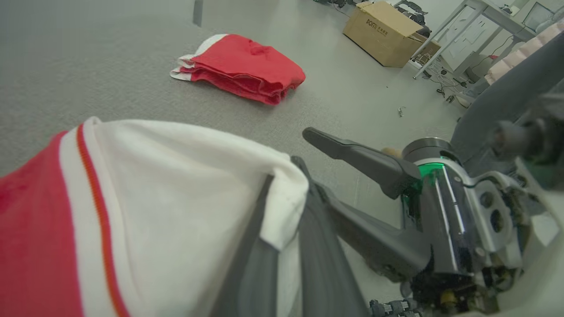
How far does the camera sit from pixel [298, 85]?
Answer: 37.3 centimetres
Estimate the true distance between pixel [174, 93] and pixel [337, 116].
Answer: 27.8 centimetres
In this picture, how far from the camera is pixel [110, 56]?
Answer: 26.6 centimetres
Tell me how far into the scene pixel [174, 93] sits, measured from the camera.
Answer: 26.3 centimetres
How far away from the viewer does pixel [487, 273] sit?
Answer: 8.5 centimetres
Is pixel [310, 140] more remote from the camera than pixel [425, 293]?
Answer: yes
